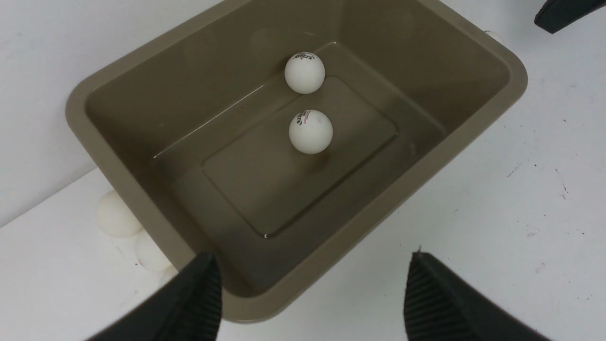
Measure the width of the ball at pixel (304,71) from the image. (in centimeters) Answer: About 3.8 cm, judging by the image.
